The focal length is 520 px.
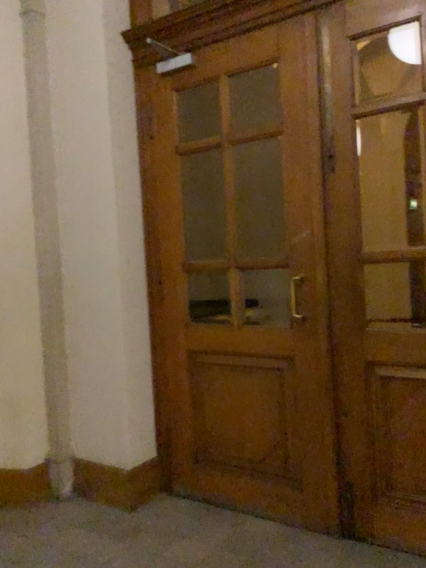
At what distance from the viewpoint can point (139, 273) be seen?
3273 millimetres

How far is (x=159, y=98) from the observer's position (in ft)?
10.6

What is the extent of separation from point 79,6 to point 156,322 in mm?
2024

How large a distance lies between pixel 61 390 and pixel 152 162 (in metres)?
1.56

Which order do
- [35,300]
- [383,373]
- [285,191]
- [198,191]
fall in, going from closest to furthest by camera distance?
1. [383,373]
2. [285,191]
3. [198,191]
4. [35,300]

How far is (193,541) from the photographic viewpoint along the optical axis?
8.84ft

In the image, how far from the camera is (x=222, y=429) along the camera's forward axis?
10.0 ft

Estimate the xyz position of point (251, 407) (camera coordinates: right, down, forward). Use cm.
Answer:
(22, 69, 293)

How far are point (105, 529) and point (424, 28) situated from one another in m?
2.96

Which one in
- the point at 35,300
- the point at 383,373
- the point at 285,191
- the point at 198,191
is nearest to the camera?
the point at 383,373

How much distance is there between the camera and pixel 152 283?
10.8 feet

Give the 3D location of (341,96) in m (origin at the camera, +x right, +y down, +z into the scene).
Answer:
(0.63, -0.92, 2.51)

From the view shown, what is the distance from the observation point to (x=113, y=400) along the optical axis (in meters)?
3.22

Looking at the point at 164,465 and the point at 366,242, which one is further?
the point at 164,465

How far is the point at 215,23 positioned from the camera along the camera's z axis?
2.80 metres

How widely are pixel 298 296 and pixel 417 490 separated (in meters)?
1.07

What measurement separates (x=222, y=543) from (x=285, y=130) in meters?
2.12

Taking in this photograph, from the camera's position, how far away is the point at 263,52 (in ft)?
9.00

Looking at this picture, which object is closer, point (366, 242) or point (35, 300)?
point (366, 242)

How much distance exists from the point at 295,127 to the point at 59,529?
2.50 m

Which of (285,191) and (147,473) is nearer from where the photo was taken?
(285,191)

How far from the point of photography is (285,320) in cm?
272

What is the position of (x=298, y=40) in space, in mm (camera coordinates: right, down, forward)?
(430, -1234, 2597)
